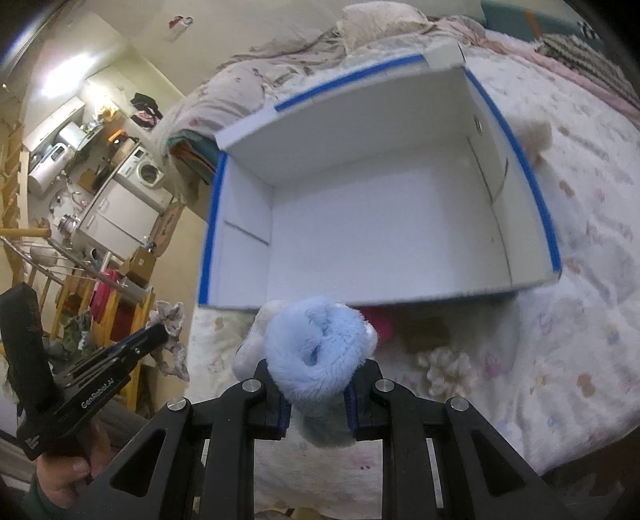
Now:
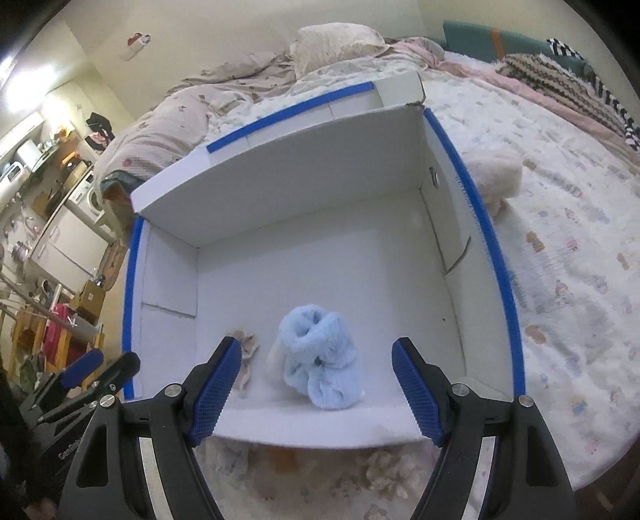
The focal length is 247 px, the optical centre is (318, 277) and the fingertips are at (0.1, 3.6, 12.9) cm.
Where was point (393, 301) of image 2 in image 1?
[448, 223]
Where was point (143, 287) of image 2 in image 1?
[226, 209]
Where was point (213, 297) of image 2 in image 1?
[286, 227]
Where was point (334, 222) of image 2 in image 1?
[394, 162]
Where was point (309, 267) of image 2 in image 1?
[374, 199]
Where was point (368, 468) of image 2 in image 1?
[429, 368]
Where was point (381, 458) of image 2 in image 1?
[442, 356]
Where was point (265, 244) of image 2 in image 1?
[336, 180]
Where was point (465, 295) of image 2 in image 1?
[507, 215]
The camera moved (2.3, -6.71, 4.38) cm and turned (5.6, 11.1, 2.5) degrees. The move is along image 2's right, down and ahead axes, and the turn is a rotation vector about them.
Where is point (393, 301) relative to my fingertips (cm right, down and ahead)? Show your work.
Same point in image 1: (448, 223)
Lens distortion: too large to triangulate
Depth: about 24.0 cm
Right of the camera: about 7.6 cm
Down from the camera: about 2.4 cm
Offset = (right, down, depth) - fingertips = (7.6, 2.4, 24.0) - (0.1, 3.6, 12.9) = (7.5, -1.2, 11.1) cm
Would the fingertips close on that exact spot? no
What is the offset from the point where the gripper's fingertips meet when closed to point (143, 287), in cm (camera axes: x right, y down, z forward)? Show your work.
Same point in image 1: (226, 209)
Lens distortion: too large to triangulate
Depth: about 23.5 cm
Right of the camera: about -20.4 cm
Down from the camera: about 1.2 cm
Offset = (right, down, depth) - fingertips = (-20.4, 1.2, 23.5) - (0.1, 3.6, 12.9) = (-20.5, -2.4, 10.6) cm
Would the fingertips close on that exact spot? no
